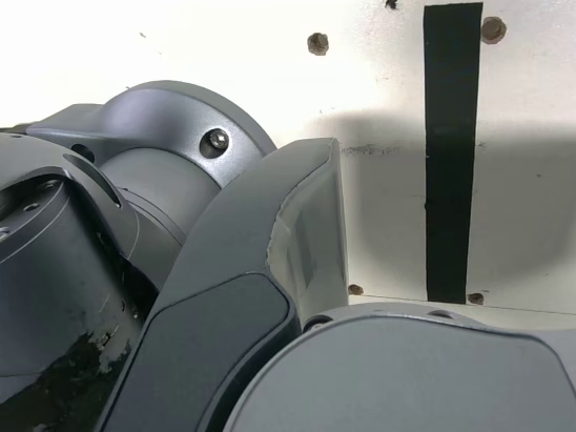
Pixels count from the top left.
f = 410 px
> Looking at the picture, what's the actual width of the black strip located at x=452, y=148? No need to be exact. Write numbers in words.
Twenty millimetres
